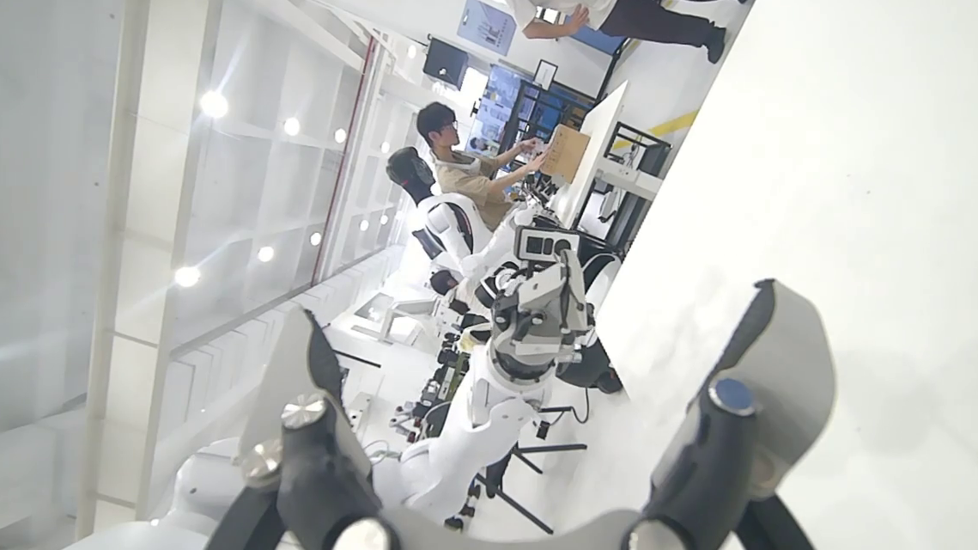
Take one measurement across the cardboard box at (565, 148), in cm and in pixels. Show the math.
Actual size ≈ 21.2 cm
Edges: (555, 175), (573, 130)
Apparent size = sqrt((573 - 555)^2 + (175 - 130)^2) = 48 px
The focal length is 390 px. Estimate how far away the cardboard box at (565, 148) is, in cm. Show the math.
Distance = focal length * actual size / apparent size = 390 * 21.2 / 48 = 172.2 cm
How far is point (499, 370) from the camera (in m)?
0.398
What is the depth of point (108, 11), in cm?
219.5
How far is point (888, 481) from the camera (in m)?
0.196
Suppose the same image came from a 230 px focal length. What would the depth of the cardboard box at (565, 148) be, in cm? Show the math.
Distance = focal length * actual size / apparent size = 230 * 21.2 / 48 = 101.6 cm
